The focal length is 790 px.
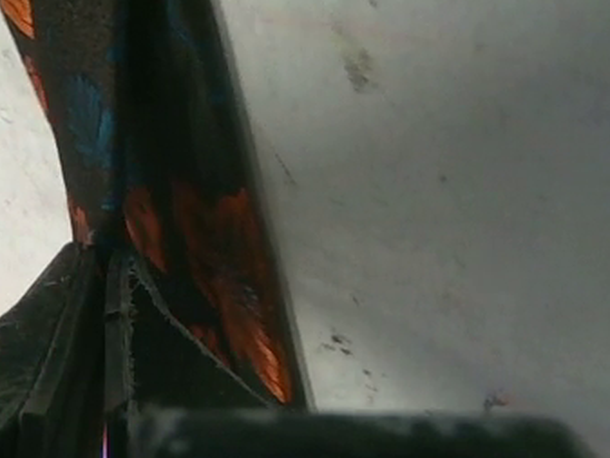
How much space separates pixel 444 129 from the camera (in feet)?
0.373

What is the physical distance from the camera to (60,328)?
97 millimetres

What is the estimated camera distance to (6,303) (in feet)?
0.870

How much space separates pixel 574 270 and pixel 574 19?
3.3cm

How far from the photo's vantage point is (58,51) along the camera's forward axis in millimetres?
141

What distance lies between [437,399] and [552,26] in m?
0.067

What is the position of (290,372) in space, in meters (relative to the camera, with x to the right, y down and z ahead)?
(-0.004, 0.028, 0.160)

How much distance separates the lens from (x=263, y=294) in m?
0.152

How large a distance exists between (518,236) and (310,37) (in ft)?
0.135

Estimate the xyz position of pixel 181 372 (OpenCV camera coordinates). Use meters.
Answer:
(-0.014, 0.016, 0.086)

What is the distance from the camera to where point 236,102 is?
13.9 centimetres

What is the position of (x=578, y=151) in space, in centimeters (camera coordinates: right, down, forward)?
(3.2, -1.0, 10.3)

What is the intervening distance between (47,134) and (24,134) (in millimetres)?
14

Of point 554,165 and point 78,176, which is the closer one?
point 554,165

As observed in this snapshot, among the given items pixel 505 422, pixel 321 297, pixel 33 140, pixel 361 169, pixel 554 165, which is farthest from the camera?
pixel 33 140

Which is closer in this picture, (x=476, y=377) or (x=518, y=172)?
(x=518, y=172)

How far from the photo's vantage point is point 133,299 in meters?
0.110

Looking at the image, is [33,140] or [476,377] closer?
[476,377]

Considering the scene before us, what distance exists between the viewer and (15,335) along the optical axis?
0.092 m

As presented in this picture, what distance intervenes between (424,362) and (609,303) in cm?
3.6

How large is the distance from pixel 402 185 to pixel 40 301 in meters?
0.056

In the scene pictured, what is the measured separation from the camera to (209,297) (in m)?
0.162

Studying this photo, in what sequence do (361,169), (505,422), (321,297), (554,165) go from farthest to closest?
(321,297), (361,169), (554,165), (505,422)
